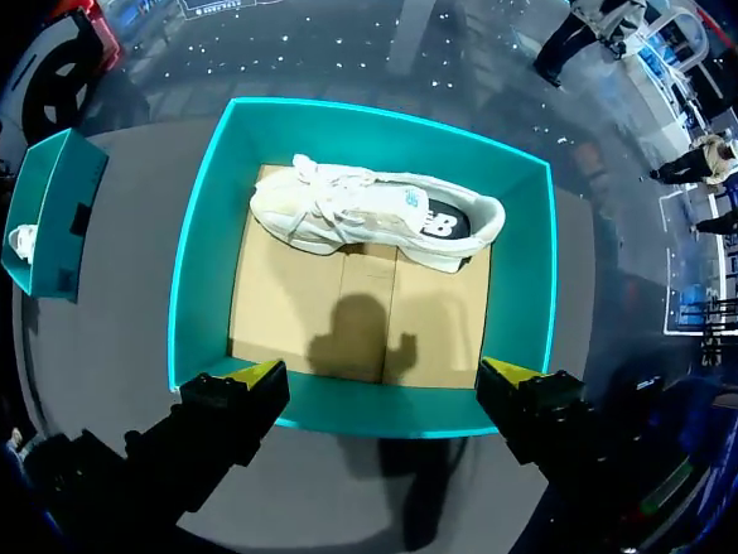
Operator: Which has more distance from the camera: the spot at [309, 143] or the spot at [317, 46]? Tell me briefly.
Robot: The spot at [317, 46] sits farther back.
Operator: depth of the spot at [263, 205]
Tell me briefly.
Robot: About 0.280 m.
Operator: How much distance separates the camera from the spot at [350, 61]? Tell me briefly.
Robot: About 0.414 m.
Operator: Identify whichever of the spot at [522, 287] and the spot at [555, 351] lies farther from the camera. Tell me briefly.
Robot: The spot at [555, 351] is farther.
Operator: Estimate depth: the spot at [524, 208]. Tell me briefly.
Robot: Close to 0.291 m.
